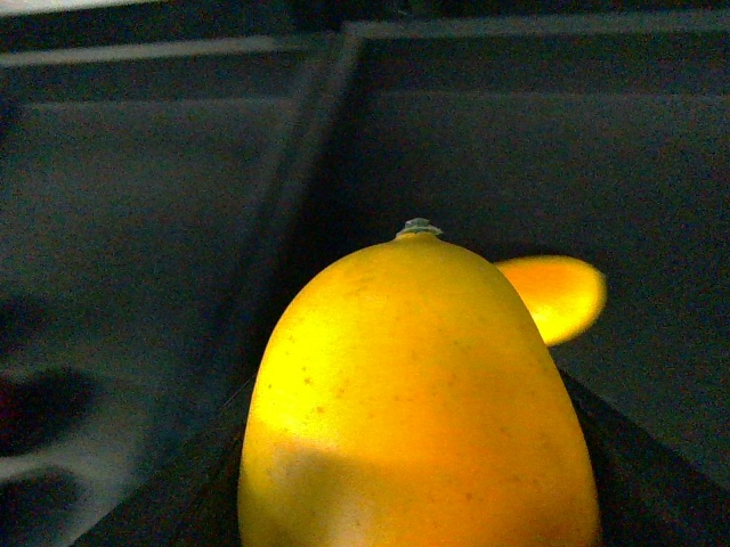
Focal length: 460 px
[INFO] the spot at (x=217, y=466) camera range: 6.8 cm
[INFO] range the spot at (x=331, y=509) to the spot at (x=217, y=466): 1.9 cm
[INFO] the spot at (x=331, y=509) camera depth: 6.3 cm
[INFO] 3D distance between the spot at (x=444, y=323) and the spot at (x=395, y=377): 1.2 cm
